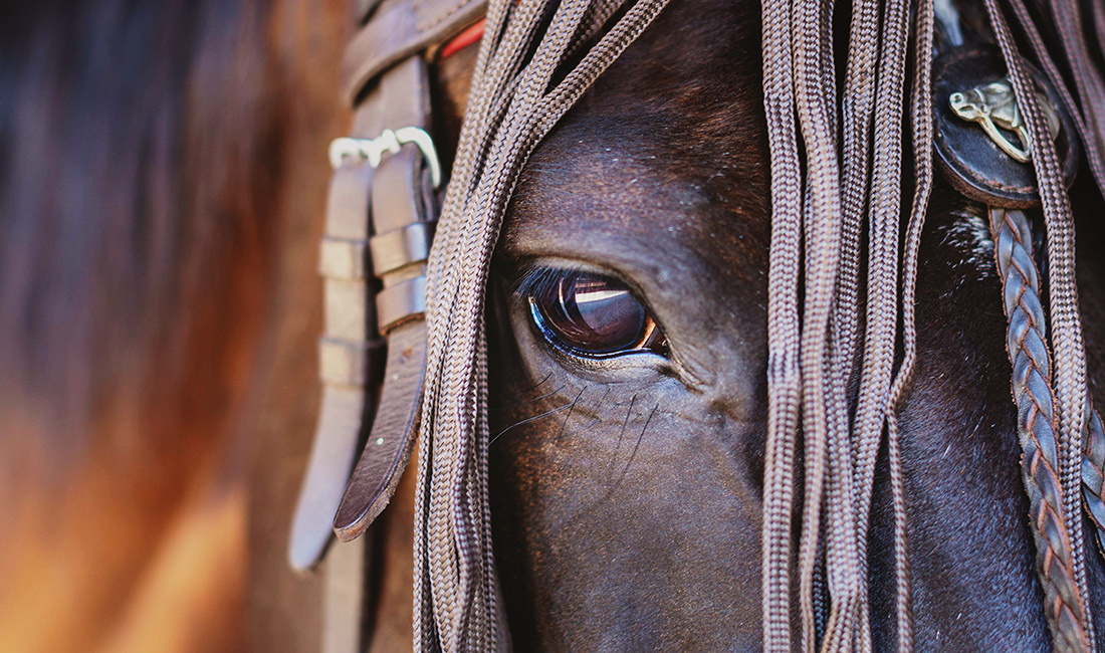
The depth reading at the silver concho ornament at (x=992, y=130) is 305 millimeters.
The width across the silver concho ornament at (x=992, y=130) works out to 49 millimeters.
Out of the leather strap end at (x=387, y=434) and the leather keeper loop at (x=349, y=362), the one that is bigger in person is the leather strap end.
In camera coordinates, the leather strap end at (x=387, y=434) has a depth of 310 millimeters.
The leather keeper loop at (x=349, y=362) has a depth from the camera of 345 millimeters.
